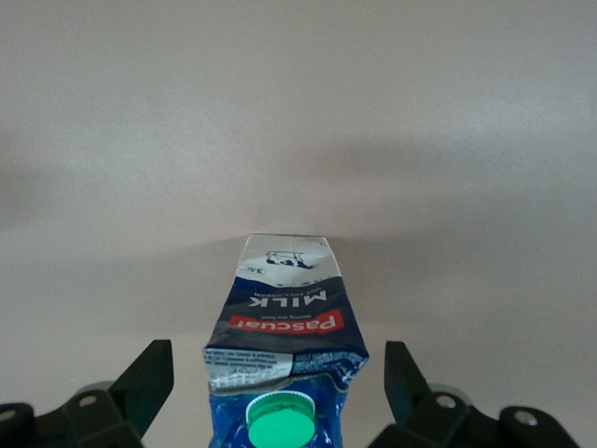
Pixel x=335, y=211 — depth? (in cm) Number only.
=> 33.3
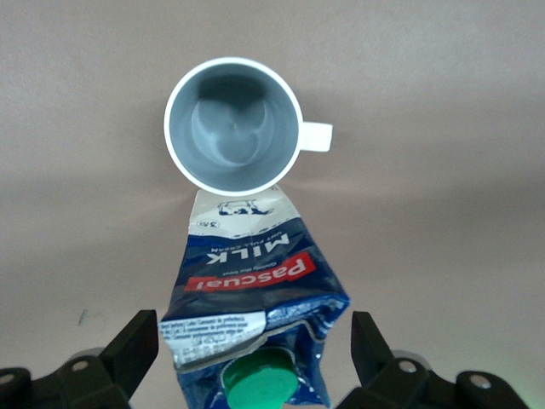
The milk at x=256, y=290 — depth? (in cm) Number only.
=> 13.8
